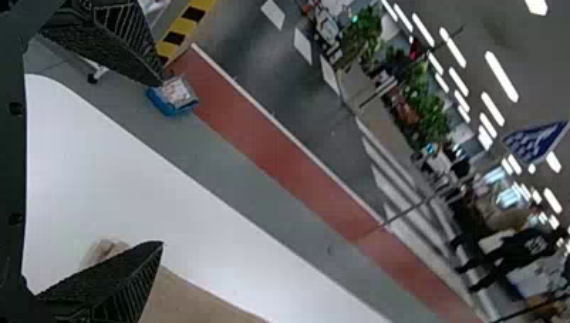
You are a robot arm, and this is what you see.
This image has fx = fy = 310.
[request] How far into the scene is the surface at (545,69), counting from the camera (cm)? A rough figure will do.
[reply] Estimated at 437 cm.
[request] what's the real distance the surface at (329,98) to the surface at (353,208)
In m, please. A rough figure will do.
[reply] Estimated: 3.03 m.
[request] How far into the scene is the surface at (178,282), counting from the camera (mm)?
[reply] Close to 361 mm.
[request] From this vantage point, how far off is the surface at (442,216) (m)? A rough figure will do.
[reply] 7.59 m from the camera.
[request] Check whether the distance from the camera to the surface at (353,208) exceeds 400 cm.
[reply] No
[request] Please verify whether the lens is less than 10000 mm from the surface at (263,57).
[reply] Yes
